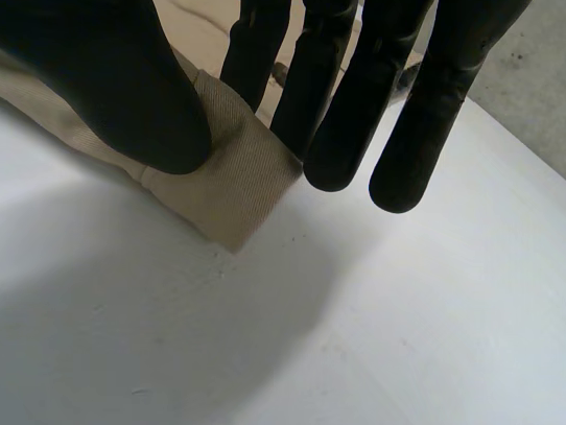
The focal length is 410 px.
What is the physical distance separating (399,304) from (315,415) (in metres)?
0.072

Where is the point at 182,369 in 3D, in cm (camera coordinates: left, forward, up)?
(2.8, 11.5, -4.4)

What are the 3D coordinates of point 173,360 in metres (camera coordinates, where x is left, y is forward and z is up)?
(0.031, 0.115, -0.041)

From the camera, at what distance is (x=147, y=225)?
0.138 metres

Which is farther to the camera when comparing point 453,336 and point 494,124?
point 494,124

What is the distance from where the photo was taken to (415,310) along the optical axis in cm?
18.4

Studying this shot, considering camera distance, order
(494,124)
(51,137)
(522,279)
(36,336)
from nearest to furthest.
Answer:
(36,336) → (51,137) → (522,279) → (494,124)

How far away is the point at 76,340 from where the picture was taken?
0.105 metres

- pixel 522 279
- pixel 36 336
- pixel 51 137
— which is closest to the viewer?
pixel 36 336

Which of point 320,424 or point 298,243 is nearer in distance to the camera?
point 320,424

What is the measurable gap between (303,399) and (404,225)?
0.127m

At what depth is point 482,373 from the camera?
7.13 inches

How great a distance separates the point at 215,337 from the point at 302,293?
0.042m

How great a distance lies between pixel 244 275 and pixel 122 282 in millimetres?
43

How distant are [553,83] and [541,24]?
0.251 feet

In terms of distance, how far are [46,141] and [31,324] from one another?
0.216 feet

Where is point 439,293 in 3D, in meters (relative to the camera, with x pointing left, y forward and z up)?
(-0.075, 0.202, -0.039)

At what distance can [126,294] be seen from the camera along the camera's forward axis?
0.394 ft

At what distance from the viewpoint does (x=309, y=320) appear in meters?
0.150

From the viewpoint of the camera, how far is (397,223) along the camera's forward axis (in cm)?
22.4

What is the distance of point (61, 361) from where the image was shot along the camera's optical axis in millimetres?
101

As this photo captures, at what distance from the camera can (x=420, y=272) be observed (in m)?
0.206

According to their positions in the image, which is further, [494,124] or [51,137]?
[494,124]
